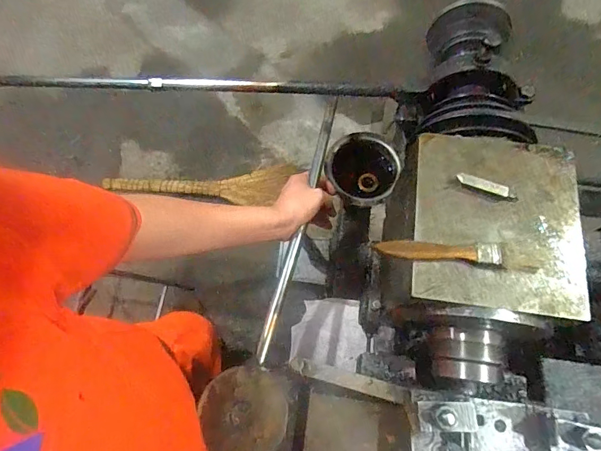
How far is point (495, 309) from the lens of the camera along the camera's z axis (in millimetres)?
348

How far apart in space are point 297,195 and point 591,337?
44.0 centimetres

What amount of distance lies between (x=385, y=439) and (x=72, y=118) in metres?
1.544

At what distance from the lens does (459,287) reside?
355 mm

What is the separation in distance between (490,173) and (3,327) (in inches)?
15.82

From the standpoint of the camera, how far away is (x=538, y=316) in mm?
346

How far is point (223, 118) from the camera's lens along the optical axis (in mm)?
1574

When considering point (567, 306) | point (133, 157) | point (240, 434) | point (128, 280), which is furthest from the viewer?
point (133, 157)

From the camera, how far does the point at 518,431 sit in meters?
0.403

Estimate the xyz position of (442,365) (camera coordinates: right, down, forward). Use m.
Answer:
(0.141, 0.139, 0.391)

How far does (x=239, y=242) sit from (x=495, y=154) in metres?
0.301

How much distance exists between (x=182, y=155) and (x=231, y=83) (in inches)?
44.87

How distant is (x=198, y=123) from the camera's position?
1590 mm

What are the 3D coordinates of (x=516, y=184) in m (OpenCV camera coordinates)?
(0.210, -0.040, 0.383)

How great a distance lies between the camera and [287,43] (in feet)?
6.014

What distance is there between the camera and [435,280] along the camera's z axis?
35.7cm

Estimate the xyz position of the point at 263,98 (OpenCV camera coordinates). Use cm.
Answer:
(-15.1, -52.0, 162.1)

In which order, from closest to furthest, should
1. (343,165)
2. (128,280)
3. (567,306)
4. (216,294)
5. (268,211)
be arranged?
(567,306)
(268,211)
(343,165)
(128,280)
(216,294)

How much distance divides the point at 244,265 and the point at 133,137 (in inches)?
27.61

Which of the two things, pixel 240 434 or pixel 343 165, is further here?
pixel 343 165

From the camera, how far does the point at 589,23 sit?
6.203 feet

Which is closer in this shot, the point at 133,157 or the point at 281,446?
the point at 281,446

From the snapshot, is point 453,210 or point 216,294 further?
point 216,294
